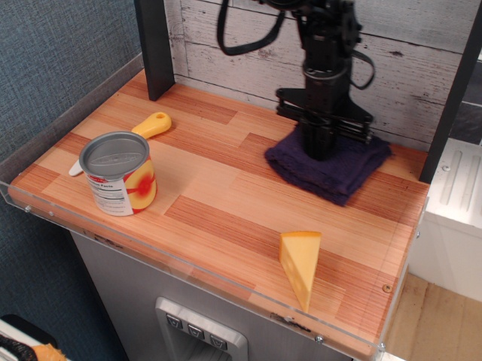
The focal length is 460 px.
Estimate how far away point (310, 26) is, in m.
0.40
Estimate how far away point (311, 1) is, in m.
0.30
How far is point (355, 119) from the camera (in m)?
0.43
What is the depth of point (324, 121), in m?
0.46
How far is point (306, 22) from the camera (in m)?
0.41
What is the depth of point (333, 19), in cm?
34.2
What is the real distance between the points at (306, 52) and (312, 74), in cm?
2.0
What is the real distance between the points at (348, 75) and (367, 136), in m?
0.06
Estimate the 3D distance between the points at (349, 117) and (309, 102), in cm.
4.1
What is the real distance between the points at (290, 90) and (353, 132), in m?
0.08
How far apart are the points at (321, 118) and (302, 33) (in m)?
0.09
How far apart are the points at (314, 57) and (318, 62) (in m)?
0.006
